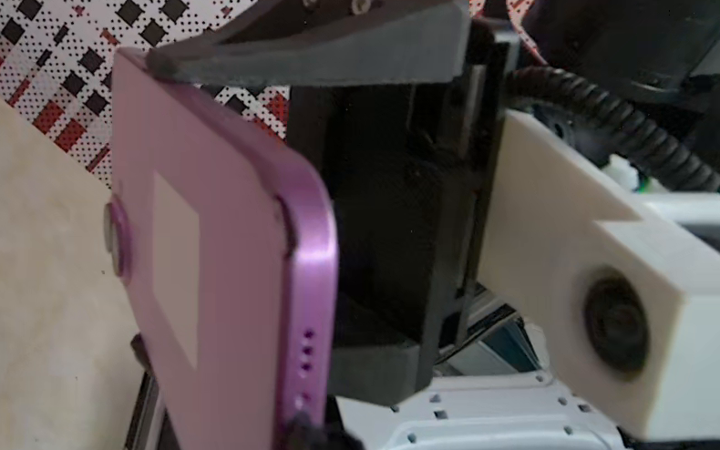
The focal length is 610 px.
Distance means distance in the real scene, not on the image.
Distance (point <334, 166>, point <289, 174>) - 121 mm.
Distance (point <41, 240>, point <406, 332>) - 393 mm.
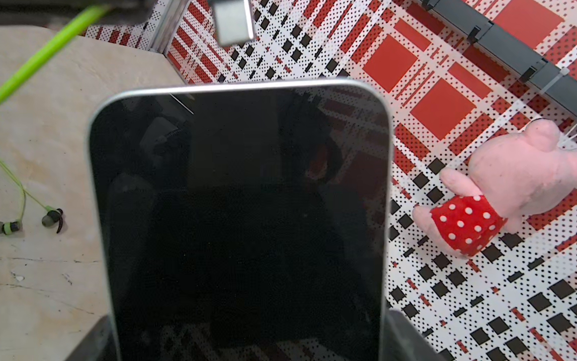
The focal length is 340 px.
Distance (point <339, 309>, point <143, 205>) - 55 mm.
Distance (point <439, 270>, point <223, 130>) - 624 mm.
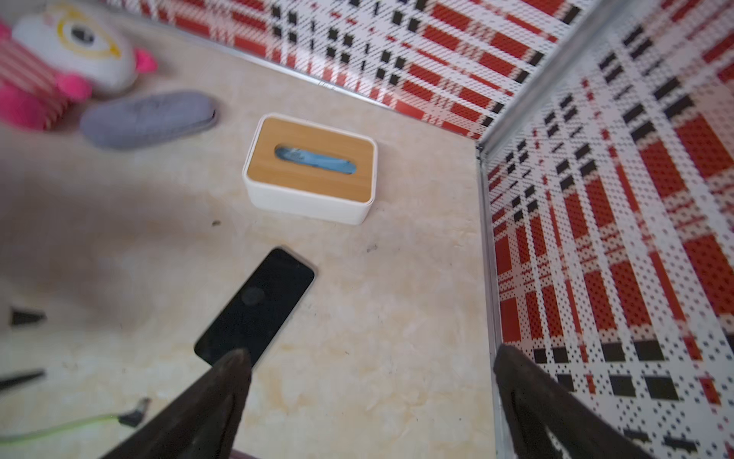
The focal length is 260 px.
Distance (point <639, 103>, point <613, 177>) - 88 mm.
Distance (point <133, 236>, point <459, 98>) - 607 mm.
